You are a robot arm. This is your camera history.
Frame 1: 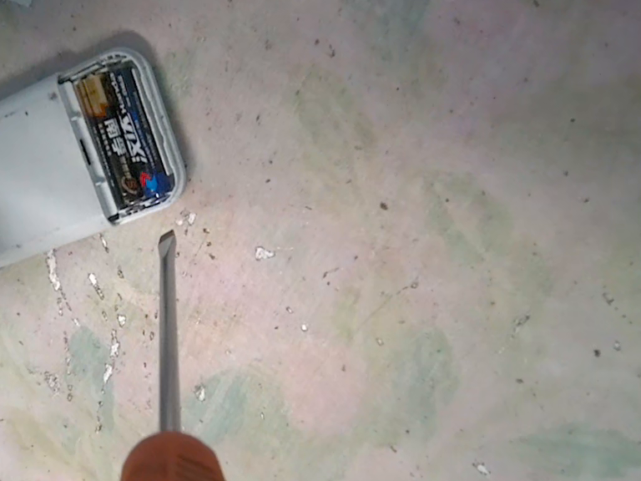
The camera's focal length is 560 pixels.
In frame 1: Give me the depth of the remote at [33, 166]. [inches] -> about 7.4 inches
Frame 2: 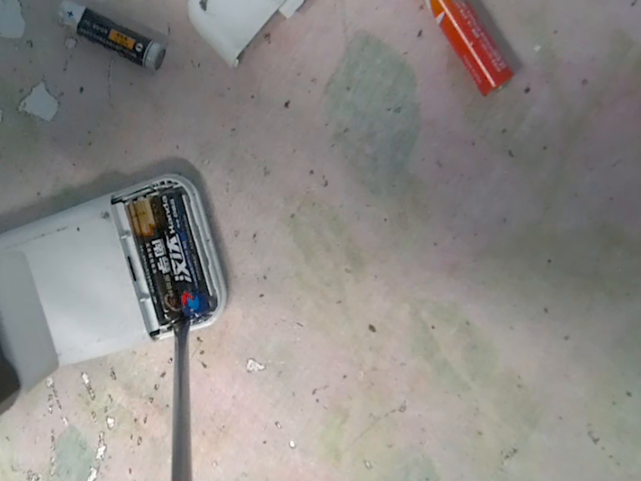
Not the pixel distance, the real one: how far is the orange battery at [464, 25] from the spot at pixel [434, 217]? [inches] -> about 2.3 inches
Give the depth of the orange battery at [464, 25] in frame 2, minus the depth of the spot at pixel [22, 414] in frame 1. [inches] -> -1.3 inches
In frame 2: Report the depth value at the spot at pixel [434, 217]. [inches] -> about 8.4 inches
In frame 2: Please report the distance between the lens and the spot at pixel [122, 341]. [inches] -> about 7.9 inches
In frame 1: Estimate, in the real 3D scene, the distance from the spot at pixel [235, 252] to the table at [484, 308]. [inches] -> about 3.5 inches
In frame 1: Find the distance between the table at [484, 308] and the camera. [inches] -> about 8.7 inches
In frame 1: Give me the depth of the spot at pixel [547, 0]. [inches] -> about 7.7 inches
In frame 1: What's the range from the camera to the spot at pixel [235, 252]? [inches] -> about 8.4 inches
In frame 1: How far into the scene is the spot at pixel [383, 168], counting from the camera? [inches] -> about 8.2 inches
